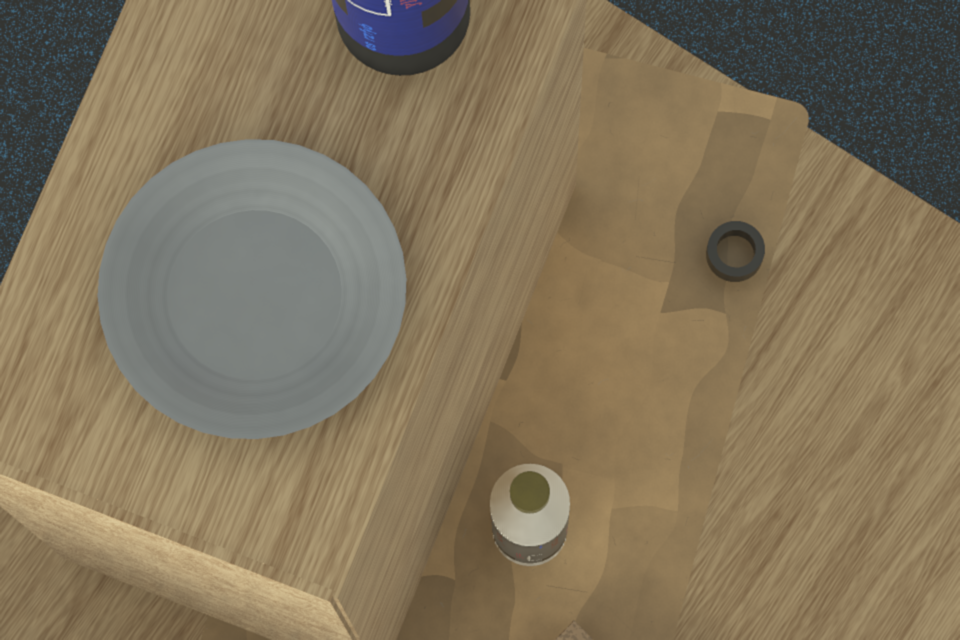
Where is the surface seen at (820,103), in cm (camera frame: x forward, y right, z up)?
(288.9, 37.4, 23.8)

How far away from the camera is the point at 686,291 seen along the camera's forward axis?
2171mm

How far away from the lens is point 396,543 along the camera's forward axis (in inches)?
72.57

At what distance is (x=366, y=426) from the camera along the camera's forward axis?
1649 mm

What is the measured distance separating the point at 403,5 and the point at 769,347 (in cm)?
68.2

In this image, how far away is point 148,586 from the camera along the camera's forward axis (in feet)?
6.784

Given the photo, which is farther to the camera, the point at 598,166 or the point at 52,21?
the point at 52,21

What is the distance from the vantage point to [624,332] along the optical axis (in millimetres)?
2164

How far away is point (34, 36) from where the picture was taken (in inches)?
115.15

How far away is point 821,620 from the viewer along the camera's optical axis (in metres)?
2.107

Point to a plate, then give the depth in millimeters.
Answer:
(252, 289), 1667 millimeters

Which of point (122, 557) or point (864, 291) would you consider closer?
point (122, 557)

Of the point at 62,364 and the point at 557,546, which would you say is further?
the point at 557,546

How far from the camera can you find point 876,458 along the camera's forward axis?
213.7cm

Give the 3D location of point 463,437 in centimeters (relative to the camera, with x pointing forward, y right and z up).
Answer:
(204.0, -1.3, -9.1)

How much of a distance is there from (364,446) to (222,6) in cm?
30.7

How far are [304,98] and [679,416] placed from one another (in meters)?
0.570

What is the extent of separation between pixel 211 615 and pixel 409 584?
0.572 ft
